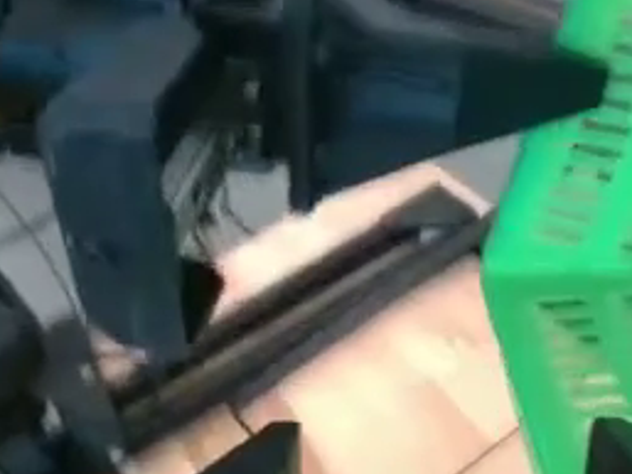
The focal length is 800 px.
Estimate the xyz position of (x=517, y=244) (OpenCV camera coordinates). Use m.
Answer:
(0.061, 0.002, 0.238)

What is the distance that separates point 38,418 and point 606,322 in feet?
1.463

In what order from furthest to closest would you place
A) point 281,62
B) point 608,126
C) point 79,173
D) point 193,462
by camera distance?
point 193,462 > point 608,126 > point 281,62 > point 79,173

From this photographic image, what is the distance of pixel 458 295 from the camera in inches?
23.77

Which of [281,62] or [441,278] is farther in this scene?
[441,278]

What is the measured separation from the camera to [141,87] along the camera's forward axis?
0.137 meters

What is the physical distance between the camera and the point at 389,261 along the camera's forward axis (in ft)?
2.111

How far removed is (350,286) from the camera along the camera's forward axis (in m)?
0.643

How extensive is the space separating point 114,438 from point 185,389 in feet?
0.206

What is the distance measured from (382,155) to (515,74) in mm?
37

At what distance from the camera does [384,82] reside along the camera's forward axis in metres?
0.192

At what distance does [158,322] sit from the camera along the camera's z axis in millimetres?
153

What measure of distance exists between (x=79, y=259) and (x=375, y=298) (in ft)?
1.613

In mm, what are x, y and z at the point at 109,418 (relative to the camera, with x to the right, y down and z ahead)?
(-153, 136, 595)

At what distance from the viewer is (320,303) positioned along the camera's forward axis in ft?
2.095

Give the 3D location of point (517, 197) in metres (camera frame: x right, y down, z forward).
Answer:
(0.058, -0.011, 0.229)

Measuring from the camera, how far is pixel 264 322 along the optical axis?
2.145ft

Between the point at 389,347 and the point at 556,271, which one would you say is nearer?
the point at 556,271

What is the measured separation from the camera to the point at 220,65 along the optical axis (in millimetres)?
174

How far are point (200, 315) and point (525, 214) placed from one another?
110 mm

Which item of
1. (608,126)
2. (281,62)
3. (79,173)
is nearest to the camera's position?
(79,173)

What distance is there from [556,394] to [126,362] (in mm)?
496

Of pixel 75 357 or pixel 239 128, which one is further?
pixel 75 357
